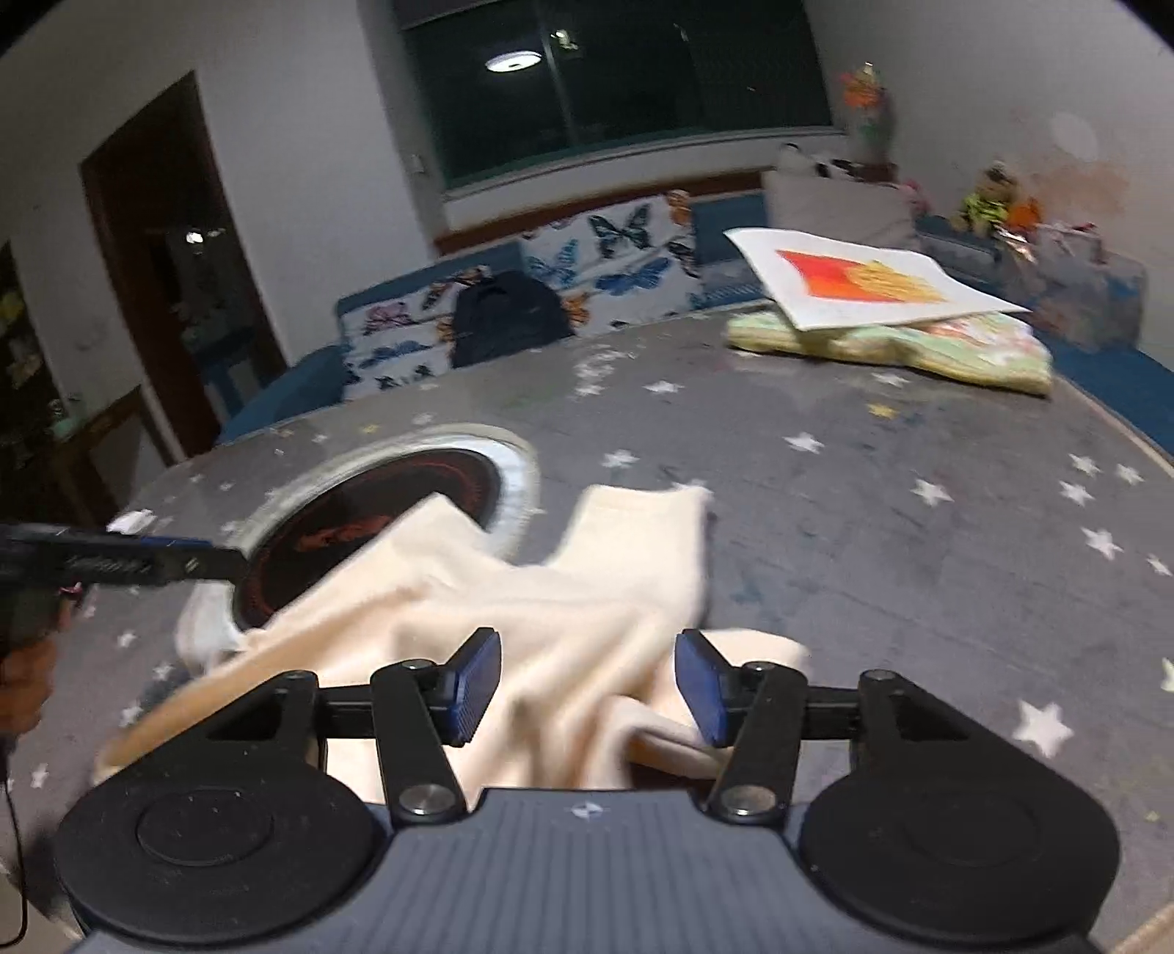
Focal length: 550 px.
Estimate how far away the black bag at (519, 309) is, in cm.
170.5
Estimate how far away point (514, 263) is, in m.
1.767
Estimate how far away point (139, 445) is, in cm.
221.9
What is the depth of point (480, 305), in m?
1.597
